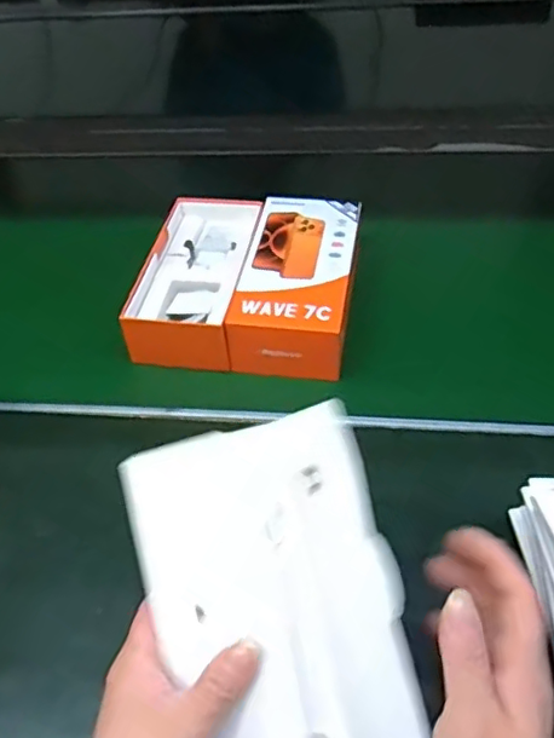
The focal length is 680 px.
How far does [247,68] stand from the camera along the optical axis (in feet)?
4.621

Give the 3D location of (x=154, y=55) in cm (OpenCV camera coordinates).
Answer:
(-24.0, -61.3, 130.1)

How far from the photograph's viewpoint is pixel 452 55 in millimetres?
1151

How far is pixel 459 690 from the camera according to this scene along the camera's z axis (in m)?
0.281

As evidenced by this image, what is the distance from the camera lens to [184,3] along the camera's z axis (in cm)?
133.3

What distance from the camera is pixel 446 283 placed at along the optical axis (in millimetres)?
638

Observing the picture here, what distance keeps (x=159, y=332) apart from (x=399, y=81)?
86.8cm

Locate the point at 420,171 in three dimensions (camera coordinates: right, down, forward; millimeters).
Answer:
(194, -268, 917)

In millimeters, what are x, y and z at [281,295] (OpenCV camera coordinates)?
(3, -60, 552)

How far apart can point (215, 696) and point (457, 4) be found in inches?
46.82

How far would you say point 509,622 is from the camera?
301 millimetres

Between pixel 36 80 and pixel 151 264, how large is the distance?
95.8cm

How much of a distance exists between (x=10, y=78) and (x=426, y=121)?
929mm

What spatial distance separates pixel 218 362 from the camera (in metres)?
0.566

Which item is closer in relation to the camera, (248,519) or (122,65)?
(248,519)

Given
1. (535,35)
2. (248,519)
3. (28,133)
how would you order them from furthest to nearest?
(535,35), (28,133), (248,519)

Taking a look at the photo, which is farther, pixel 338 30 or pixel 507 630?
pixel 338 30

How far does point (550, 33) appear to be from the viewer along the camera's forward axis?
1187 mm

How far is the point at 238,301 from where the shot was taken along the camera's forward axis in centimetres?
54.8

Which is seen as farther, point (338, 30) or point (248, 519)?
point (338, 30)

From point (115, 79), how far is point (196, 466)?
1193 millimetres

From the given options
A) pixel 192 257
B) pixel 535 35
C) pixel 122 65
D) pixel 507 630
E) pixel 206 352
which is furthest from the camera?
pixel 122 65

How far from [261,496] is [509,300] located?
1.206 ft
